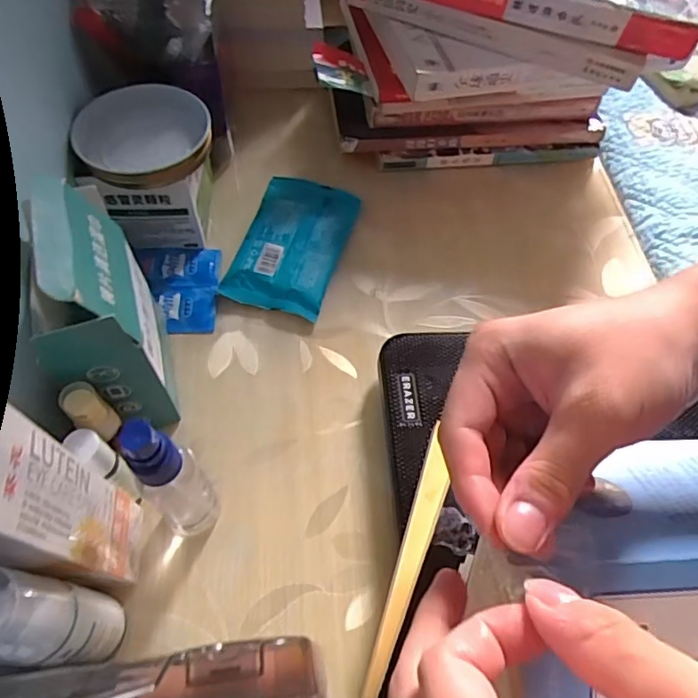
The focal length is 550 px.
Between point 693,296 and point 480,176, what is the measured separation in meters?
0.326

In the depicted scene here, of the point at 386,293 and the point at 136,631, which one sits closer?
the point at 136,631

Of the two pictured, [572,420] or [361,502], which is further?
[361,502]

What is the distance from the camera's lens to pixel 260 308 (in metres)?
0.417

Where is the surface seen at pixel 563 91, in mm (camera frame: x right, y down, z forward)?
(182, -219, 466)

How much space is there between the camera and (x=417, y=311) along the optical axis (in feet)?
1.393

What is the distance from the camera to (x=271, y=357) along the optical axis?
399mm

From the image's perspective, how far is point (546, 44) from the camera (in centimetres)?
40.9

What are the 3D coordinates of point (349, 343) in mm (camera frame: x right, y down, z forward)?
(0, -4, 410)

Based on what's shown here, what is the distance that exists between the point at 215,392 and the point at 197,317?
2.56 inches

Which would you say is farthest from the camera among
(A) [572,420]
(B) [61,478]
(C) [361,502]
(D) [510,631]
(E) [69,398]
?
(C) [361,502]

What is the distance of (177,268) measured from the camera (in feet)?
1.413

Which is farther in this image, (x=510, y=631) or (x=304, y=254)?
(x=304, y=254)

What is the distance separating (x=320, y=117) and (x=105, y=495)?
1.369 ft

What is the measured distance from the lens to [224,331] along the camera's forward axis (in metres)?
0.410

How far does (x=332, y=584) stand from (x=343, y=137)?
0.361 meters

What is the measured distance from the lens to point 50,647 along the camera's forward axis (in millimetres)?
235

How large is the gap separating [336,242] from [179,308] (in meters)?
0.133

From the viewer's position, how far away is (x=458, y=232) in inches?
18.85

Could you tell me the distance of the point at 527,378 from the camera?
21.7cm

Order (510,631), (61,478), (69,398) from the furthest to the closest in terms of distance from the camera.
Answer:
(69,398) > (61,478) > (510,631)

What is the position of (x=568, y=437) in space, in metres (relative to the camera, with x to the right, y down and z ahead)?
(0.078, 0.032, 0.196)

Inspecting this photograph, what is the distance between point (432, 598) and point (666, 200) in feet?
2.620
